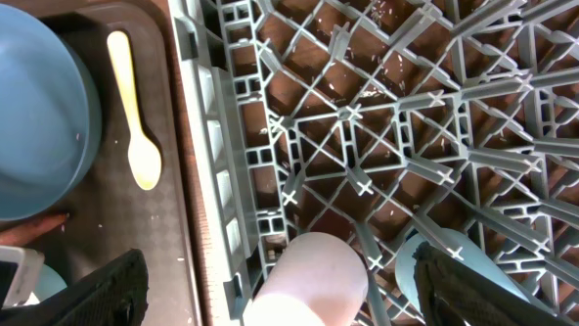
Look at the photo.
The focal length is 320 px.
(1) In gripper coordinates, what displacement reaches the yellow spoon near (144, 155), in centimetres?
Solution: 13.5 left / 6.0 down / 22.4 forward
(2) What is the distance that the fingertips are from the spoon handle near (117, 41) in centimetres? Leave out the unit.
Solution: 31.1
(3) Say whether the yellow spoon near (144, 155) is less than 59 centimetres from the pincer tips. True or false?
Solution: true
